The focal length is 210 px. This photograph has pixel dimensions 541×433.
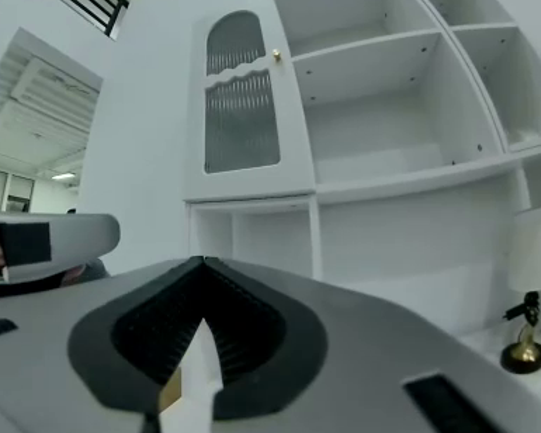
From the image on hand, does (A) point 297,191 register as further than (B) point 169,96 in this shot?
No

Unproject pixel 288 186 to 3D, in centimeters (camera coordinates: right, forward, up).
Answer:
(3.6, 41.9, 5.7)

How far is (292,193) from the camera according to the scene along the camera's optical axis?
16.64 inches

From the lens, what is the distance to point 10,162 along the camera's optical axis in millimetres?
2555

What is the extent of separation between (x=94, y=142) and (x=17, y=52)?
1.223 m

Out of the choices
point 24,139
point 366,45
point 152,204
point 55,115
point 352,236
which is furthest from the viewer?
point 24,139

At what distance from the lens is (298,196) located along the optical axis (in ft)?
1.402

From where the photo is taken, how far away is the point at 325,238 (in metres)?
0.661

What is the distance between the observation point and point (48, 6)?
17.48 inches

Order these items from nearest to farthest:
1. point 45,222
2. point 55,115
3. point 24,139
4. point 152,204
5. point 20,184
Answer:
point 45,222, point 152,204, point 55,115, point 24,139, point 20,184

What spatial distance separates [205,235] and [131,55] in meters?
1.528

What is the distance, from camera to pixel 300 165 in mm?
414

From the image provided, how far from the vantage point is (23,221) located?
0.188 feet

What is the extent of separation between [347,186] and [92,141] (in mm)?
1556

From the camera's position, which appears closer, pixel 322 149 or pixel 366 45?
pixel 366 45

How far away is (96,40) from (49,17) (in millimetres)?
444

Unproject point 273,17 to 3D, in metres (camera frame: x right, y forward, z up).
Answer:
(0.048, 0.435, 0.530)

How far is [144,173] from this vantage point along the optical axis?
0.869 metres

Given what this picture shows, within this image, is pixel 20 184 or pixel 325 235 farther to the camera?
pixel 20 184

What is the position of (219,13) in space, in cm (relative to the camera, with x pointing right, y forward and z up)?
(-11.9, 47.8, 65.0)

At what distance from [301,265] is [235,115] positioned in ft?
1.517

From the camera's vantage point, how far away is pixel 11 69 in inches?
25.79

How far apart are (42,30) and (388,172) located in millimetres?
2094
